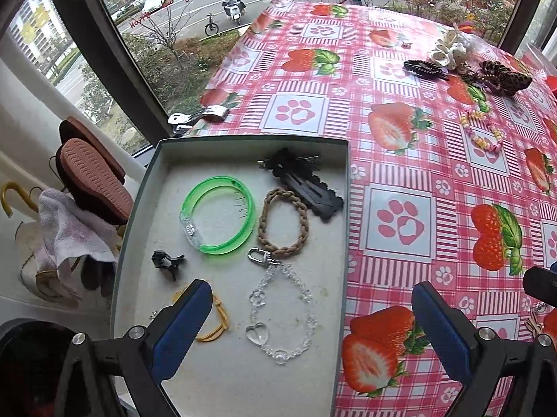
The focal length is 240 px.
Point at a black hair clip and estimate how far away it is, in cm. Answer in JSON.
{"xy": [294, 171], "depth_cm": 22.6}
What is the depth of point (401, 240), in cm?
21.1
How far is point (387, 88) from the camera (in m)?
0.287
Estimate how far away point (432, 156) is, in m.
0.243
